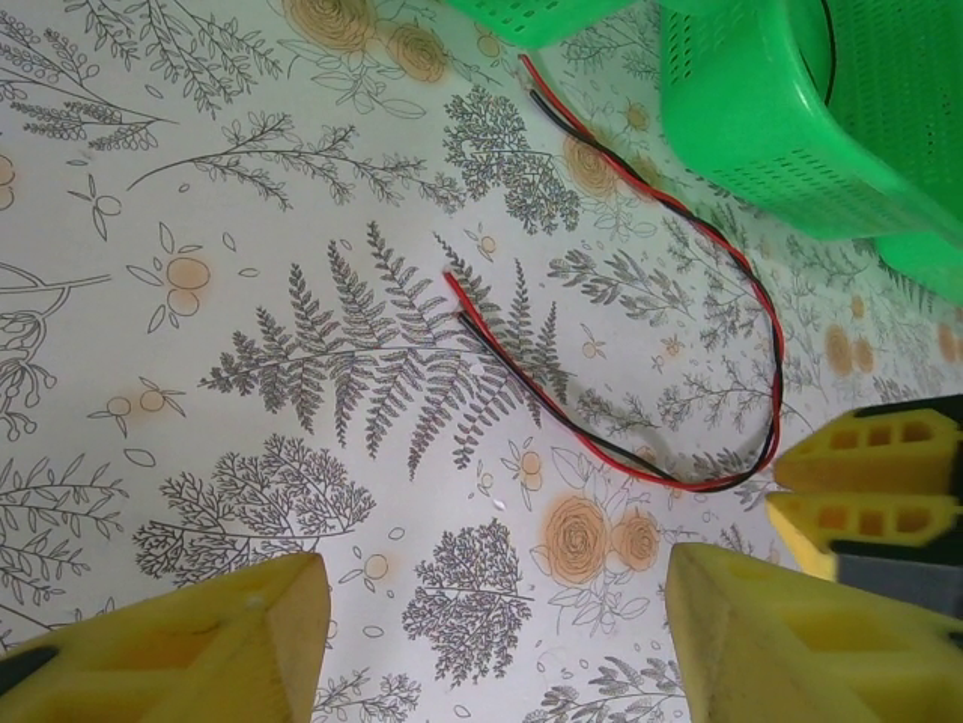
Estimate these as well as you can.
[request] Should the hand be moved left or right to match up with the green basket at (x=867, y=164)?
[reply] right
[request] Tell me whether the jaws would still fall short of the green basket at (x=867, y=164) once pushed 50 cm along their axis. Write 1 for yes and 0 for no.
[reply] 0
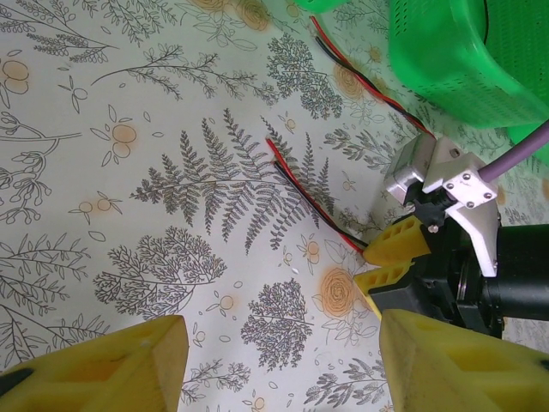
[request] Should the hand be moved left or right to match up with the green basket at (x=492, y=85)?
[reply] right
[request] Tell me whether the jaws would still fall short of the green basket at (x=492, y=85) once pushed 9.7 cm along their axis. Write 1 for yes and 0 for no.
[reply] 1
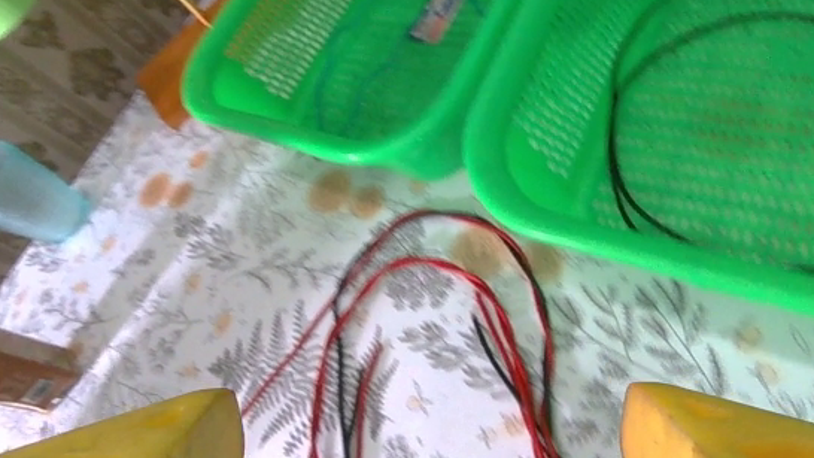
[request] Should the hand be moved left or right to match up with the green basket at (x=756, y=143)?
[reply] right
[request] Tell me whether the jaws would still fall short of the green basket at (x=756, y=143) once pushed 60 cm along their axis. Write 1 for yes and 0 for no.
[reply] 0
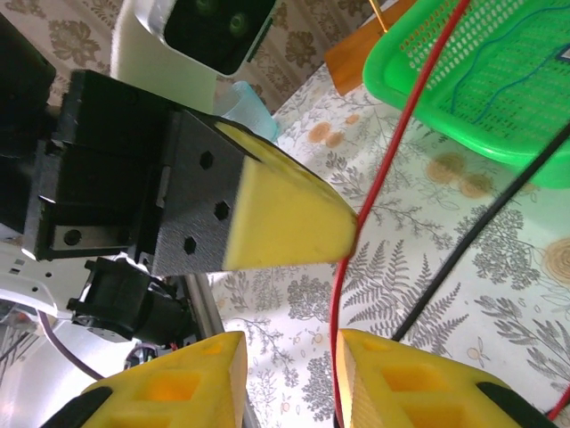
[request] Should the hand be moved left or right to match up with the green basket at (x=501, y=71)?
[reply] right
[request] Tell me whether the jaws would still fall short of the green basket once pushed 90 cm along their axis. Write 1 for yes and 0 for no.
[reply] 0
